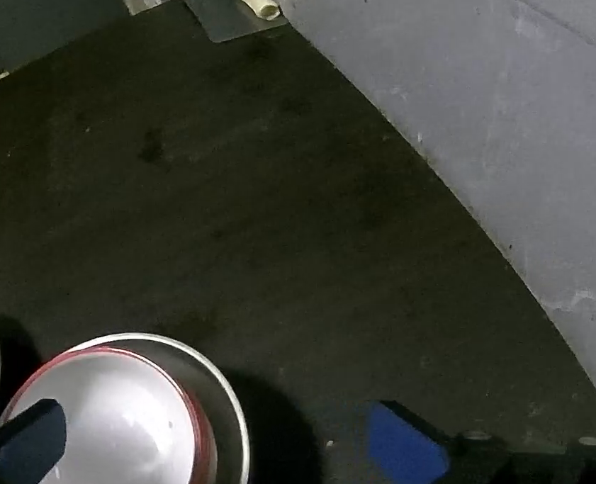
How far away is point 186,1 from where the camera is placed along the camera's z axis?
584 mm

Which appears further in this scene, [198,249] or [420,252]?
[198,249]

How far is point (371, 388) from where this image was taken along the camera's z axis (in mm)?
245

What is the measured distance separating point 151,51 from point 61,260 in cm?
28.9

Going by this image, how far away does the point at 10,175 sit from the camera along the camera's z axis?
429 millimetres

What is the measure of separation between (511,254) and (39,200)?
35.3 centimetres

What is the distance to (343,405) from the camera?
0.241m

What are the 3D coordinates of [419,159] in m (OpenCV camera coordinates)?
(0.081, -0.055, 0.341)

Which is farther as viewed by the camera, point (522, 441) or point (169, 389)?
point (522, 441)

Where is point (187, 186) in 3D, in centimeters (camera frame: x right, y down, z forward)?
(-7.8, -4.0, 36.6)

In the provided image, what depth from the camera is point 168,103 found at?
1.466 ft

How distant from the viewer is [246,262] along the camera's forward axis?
1.015 feet

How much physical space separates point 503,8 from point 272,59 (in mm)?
294

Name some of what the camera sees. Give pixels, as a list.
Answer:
- steel plate [237,426]

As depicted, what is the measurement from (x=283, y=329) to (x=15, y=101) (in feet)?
1.504

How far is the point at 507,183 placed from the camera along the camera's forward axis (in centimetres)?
25.7

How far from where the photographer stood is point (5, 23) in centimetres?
104.9

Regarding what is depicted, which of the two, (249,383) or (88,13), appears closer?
(249,383)
